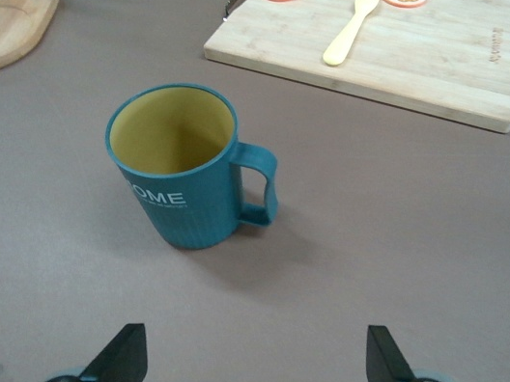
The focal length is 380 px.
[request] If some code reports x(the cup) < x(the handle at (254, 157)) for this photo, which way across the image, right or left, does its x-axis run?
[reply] right
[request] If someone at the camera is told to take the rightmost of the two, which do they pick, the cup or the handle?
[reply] the handle
